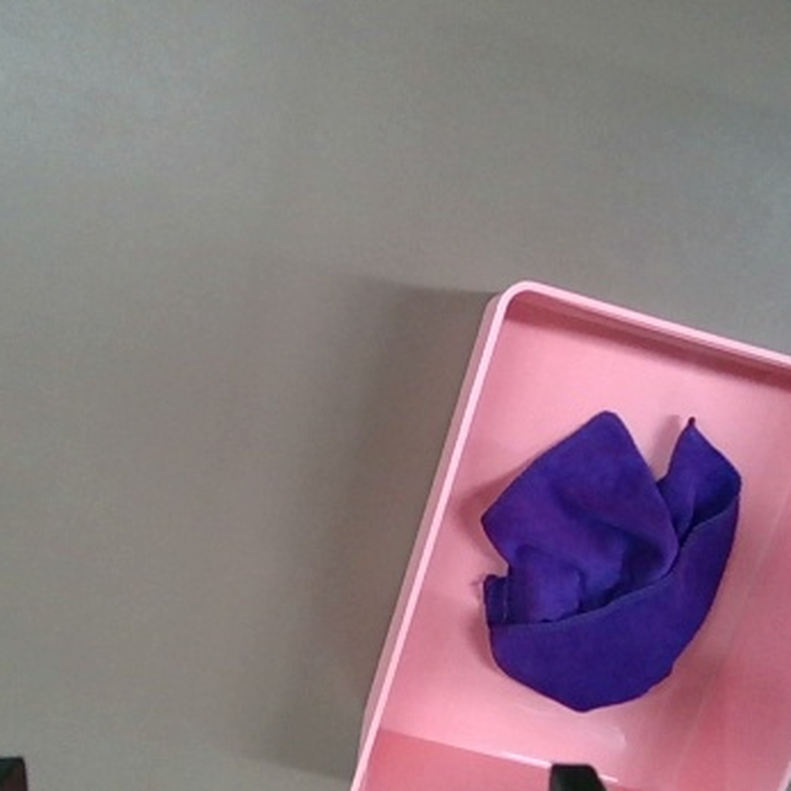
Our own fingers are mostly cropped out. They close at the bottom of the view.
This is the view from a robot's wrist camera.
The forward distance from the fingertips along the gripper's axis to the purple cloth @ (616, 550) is 38.1cm.
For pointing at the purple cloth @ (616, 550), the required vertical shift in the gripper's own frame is down.
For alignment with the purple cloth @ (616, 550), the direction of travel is right.
